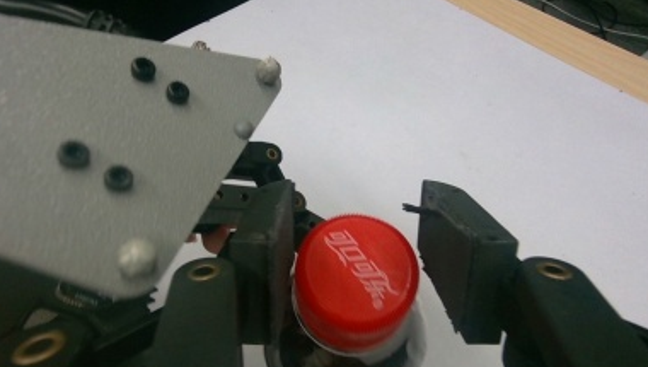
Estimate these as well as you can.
range to the spot at pixel (556, 2): 1.482 m
depth of the spot at pixel (621, 34): 1.338 m
sensor-to-spot at pixel (587, 246) distance: 0.280 m
the spot at pixel (372, 277) vs the spot at pixel (556, 4) farther: The spot at pixel (556, 4)
the spot at pixel (449, 62) depth value: 0.400 m
